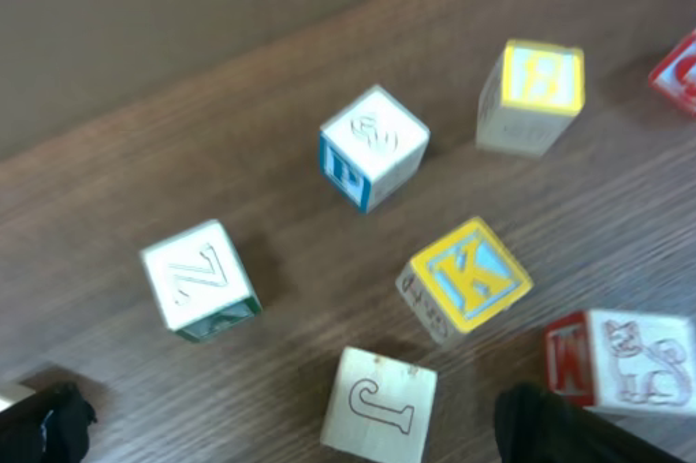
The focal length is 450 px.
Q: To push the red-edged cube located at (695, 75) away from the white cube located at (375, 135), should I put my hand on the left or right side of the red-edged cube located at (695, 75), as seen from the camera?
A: Left.
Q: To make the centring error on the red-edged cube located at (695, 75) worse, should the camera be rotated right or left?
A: Left.
